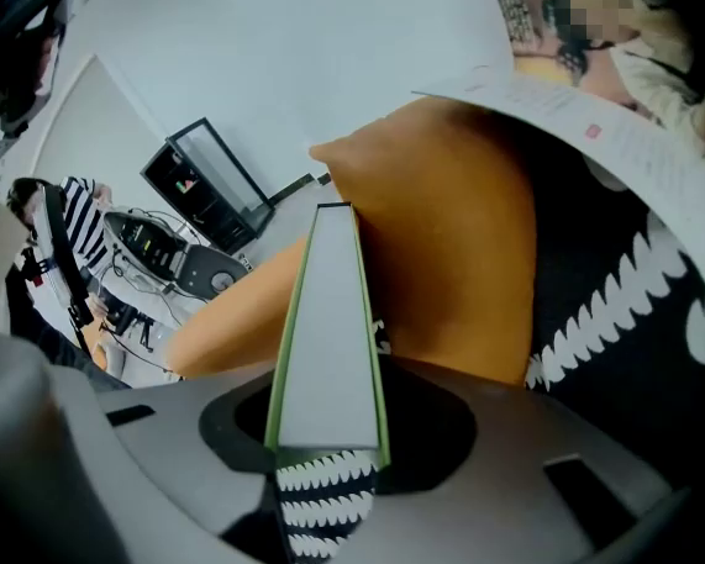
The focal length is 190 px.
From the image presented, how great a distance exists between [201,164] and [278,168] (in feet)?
2.253

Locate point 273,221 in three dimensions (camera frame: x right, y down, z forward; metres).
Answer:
(-0.707, -0.540, 1.530)

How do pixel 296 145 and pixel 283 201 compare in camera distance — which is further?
pixel 283 201

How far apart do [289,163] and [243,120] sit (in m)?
0.565

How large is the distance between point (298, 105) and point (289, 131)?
0.330 metres

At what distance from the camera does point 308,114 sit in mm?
1055

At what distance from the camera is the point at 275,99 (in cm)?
104.1

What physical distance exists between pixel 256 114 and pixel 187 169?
728mm

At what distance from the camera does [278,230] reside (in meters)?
1.416

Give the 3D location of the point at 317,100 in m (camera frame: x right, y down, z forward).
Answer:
(-0.230, -1.318, 0.991)

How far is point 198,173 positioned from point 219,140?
347 mm

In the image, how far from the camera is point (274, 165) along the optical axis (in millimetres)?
1457

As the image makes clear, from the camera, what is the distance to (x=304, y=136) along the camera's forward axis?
1.343 metres

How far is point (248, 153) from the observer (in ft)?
4.220

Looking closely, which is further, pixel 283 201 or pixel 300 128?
pixel 283 201

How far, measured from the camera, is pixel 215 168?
1.155m

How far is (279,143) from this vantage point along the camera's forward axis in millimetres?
1328

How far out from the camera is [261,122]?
1.141m

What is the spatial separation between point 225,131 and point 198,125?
0.828ft

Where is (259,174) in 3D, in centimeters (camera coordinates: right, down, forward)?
(-85.8, -100.1, 145.5)
